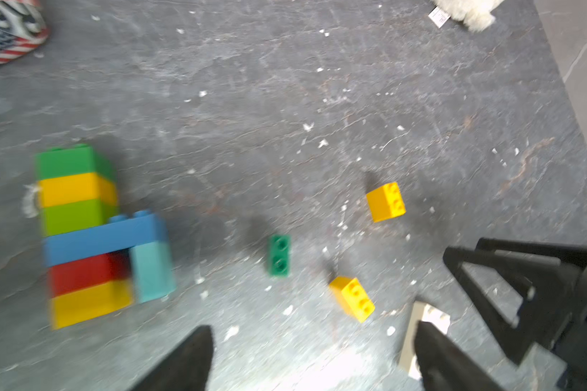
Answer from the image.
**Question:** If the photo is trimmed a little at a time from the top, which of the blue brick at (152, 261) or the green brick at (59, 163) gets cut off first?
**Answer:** the green brick

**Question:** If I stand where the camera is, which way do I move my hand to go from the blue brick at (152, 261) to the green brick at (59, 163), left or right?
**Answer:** left

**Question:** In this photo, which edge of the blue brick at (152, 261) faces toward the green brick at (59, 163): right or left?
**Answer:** left

